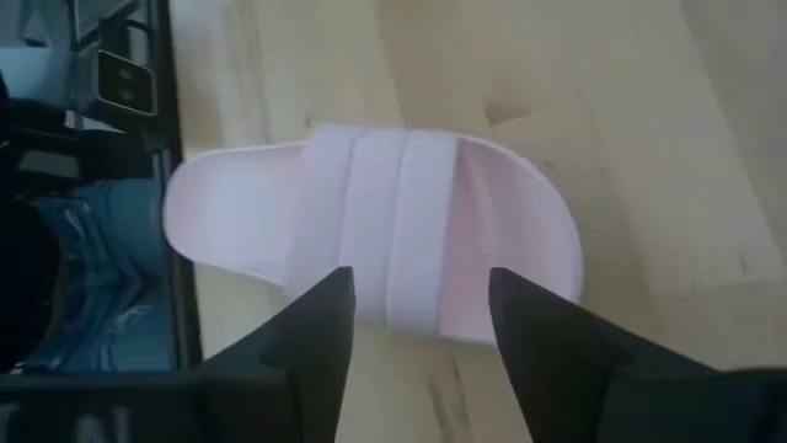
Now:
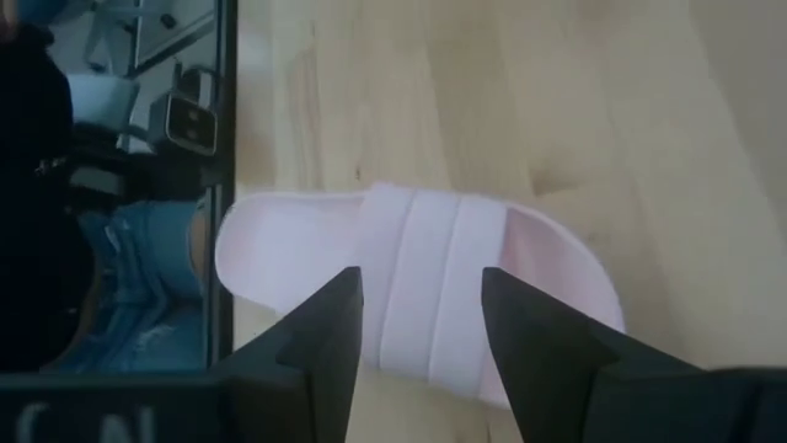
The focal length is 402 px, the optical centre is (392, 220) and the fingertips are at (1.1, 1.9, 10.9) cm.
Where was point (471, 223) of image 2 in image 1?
[421, 159]
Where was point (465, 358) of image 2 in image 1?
[422, 297]
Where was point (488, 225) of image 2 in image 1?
[439, 160]
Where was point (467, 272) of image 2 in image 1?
[420, 211]
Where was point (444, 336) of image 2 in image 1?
[400, 278]
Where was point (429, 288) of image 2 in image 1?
[381, 231]
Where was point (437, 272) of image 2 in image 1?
[388, 214]
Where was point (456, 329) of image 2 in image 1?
[412, 271]
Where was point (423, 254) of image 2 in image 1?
[373, 196]
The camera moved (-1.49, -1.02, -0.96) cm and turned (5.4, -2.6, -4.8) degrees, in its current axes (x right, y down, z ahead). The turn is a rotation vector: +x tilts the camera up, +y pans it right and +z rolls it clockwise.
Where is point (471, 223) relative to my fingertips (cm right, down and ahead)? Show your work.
Same point in image 1: (421, 159)
Lens distortion: small
With the camera's turn undone = (421, 159) rotated by (-5.4, 2.6, 4.8) degrees = (442, 200)
Disparity in x = 442 - 471 = -29 px
Pixels from centre = 442 - 392 = 50 px
Depth = (focal length × move right - pixels from centre × move ahead) / disparity = (402 × (-1.49) - 50 × (-0.96)) / (-29) = (-598.98 - (-48)) / (-29) = -550.98 / (-29) = 19.0 cm
Right of the camera = (x - centre x) × depth / focal length = (471 - 392) × 19.0 / 402 = 3.7 cm
Down from the camera = (y - centre y) × depth / focal length = (223 - 220) × 19.0 / 402 = 0.1 cm
From the fingertips = (right, down, depth) - fingertips = (3.7, 0.1, 19.0) - (1.1, 1.9, 10.9) = (2.6, -1.8, 8.1) cm
Between the fingers? no
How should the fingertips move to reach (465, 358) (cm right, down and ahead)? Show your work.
Same point in image 1: (422, 297)
Lens distortion: small
With the camera's turn undone = (422, 297) rotated by (-5.4, 2.6, 4.8) degrees = (433, 341)
Disparity in x = 433 - 465 = -32 px
Pixels from centre = 433 - 392 = 41 px
Depth = (focal length × move right - pixels from centre × move ahead) / disparity = (402 × (-1.49) - 41 × (-0.96)) / (-32) = (-598.98 - (-39.36)) / (-32) = -559.62 / (-32) = 17.5 cm
Right of the camera = (x - centre x) × depth / focal length = (465 - 392) × 17.5 / 402 = 3.2 cm
Down from the camera = (y - centre y) × depth / focal length = (358 - 220) × 17.5 / 402 = 6.0 cm
From the fingertips = (right, down, depth) - fingertips = (3.2, 6.0, 17.5) - (1.1, 1.9, 10.9) = (2.1, 4.1, 6.6) cm
Between the fingers? no
